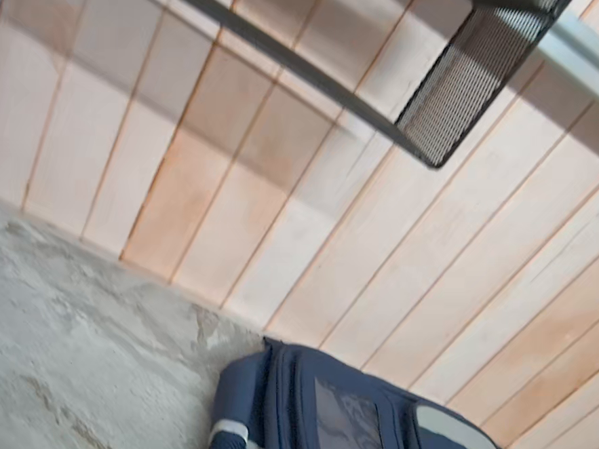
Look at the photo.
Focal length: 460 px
What depth does the camera see pixel (342, 64) at? -> Looks like 18.3 inches.
Between pixel (86, 150) and pixel (585, 142), which is further from where the shot was taken? -> The more distant is pixel (585, 142).
Which one is less deep in the scene, pixel (111, 338) or pixel (494, 294)? -> Pixel (111, 338) is closer to the camera.
